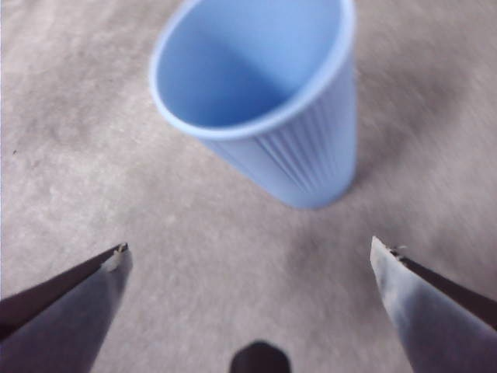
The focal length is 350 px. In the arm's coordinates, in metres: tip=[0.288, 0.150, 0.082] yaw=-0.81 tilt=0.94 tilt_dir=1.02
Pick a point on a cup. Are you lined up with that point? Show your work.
Cup: at (252, 77)
Where the gripper would land if it went straight down: (297, 295)
Offset right in the picture ≈ -0.005 m
Offset up in the picture ≈ 0.105 m
Picture right, in the arm's axes = (cos(yaw), sin(yaw)) = (cos(-0.81), sin(-0.81)) = (0.689, -0.724)
Picture up, in the arm's axes = (-sin(yaw), cos(yaw)) = (0.724, 0.689)
Move = offset right · picture right + offset up · picture up = -0.005 · (0.689, -0.724) + 0.105 · (0.724, 0.689) = (0.073, 0.076) m
Target = tip + move = (0.288, 0.150) + (0.073, 0.076) = (0.361, 0.226) m
Distance to move = √(0.073² + 0.076²) = 0.105 m
Lined up (within 0.02 m)? 0.105 ≥ 0.02, so no
